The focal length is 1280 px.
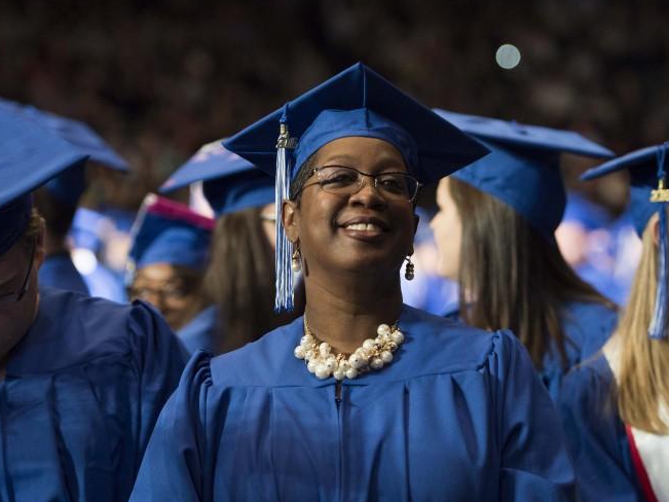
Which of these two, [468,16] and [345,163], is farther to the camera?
[468,16]

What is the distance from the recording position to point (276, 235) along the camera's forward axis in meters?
2.37

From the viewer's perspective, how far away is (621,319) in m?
3.16

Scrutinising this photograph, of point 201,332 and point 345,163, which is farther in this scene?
point 201,332

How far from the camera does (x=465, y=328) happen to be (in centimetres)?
230

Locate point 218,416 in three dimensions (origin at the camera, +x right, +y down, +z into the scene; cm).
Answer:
(-20, 29, 222)

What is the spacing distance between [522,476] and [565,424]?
0.82 m

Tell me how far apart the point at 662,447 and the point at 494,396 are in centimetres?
80

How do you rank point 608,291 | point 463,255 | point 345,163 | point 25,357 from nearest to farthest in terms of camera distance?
1. point 345,163
2. point 25,357
3. point 463,255
4. point 608,291

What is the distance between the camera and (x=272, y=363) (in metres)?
2.28

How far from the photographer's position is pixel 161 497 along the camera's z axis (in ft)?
7.09

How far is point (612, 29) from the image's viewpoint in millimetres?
13894

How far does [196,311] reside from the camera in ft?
12.8

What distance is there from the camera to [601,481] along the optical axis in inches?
111

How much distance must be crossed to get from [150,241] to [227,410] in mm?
2318

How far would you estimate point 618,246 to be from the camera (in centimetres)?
775

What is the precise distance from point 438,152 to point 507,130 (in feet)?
4.10

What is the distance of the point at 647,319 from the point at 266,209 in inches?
49.2

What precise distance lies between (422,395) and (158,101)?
1090cm

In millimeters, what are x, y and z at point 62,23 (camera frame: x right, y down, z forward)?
(-2789, -2330, 13190)

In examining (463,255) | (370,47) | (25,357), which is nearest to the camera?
(25,357)

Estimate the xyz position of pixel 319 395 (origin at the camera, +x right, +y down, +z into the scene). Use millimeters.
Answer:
(-27, 250, 2204)
